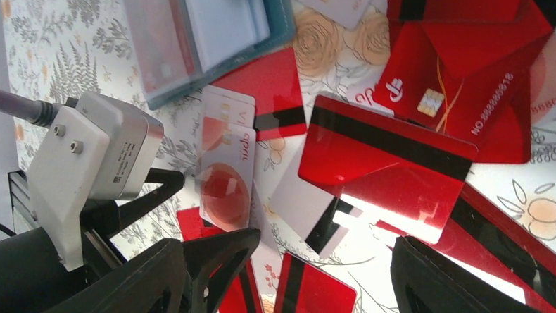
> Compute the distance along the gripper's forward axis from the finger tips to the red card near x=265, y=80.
about 12.4 centimetres
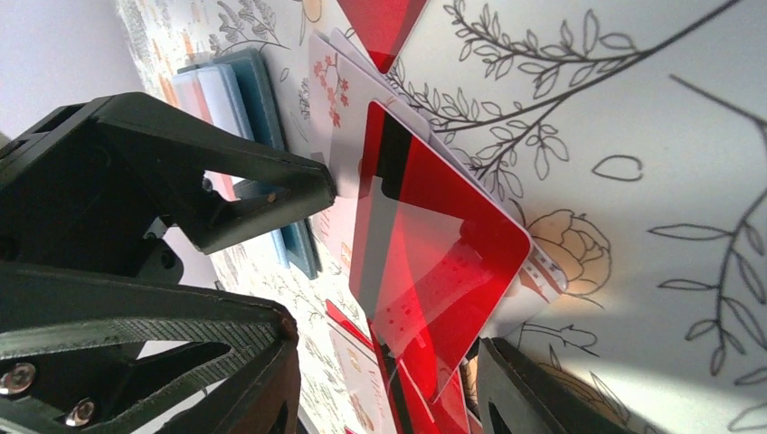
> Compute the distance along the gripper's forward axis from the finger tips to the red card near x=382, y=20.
about 2.4 centimetres
